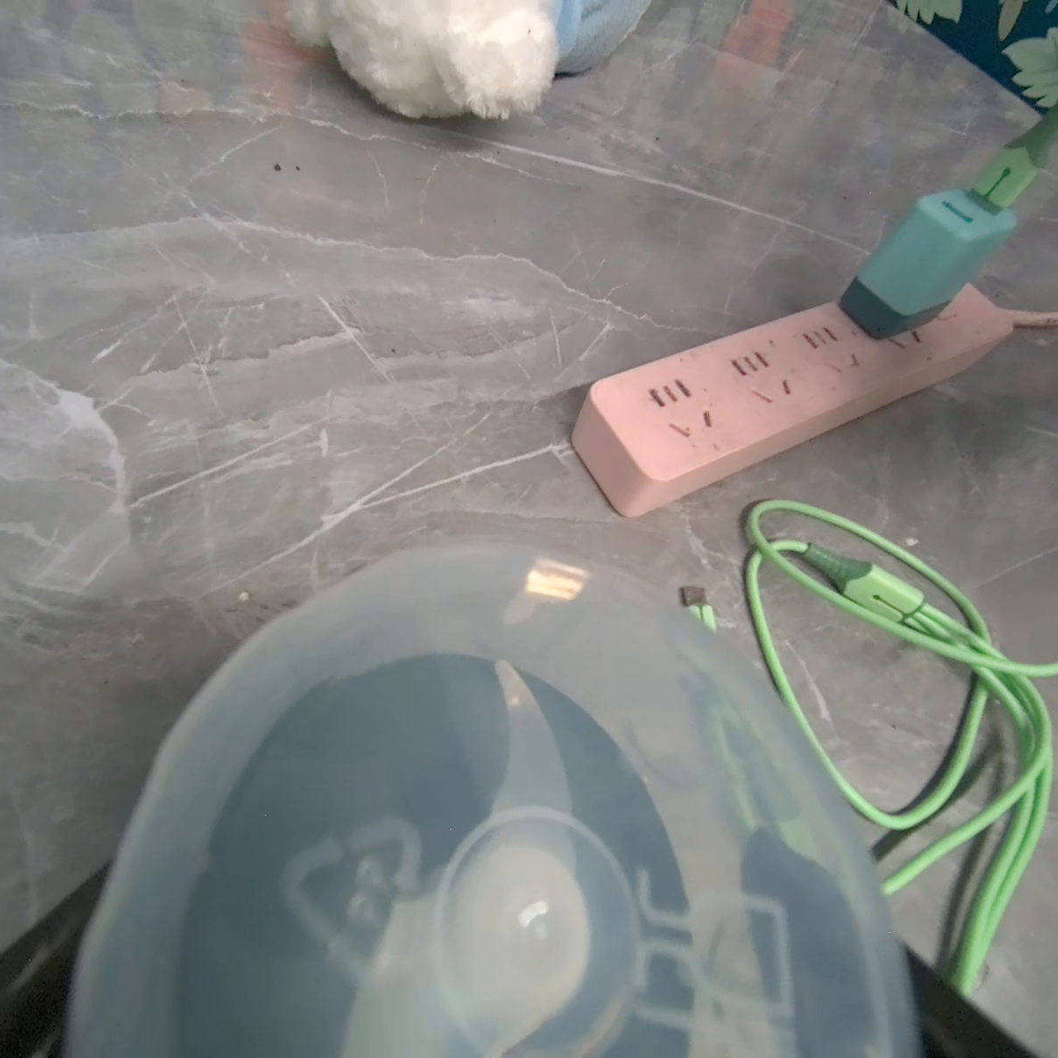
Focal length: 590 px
Edge to edge, the teal charger plug spans 3.4 cm.
A straight line from the teal charger plug seen at x=953, y=229 to the pink power strip seen at x=683, y=420 would be 12.4 cm long.
